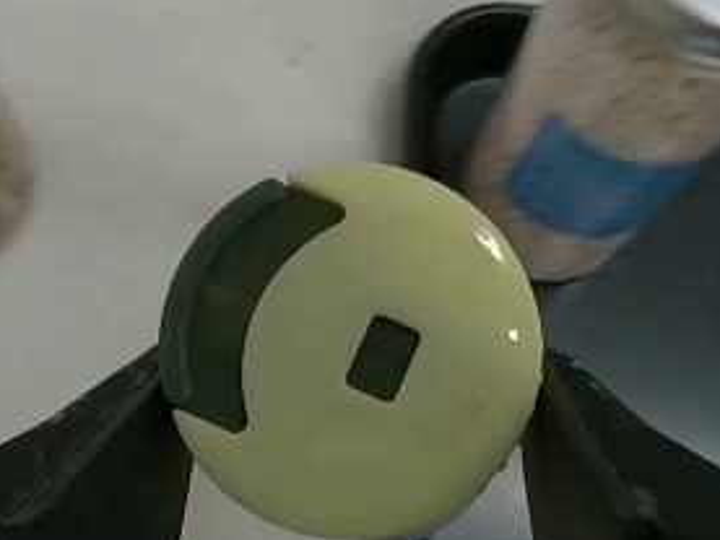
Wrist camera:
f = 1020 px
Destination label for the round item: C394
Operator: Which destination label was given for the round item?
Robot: C394
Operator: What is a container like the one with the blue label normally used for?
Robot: It is normally used for storing and keeping its contents, such as dry food or seasoning.
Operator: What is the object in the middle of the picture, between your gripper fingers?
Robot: It is a round, pale yellow-green lid or cap with a dark square in its center and a dark curved section on its left side.
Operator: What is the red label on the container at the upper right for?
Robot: The label on that container is blue, not red, and it has no readable text to show its purpose.
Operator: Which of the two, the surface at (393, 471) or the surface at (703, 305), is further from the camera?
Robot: The surface at (703, 305).
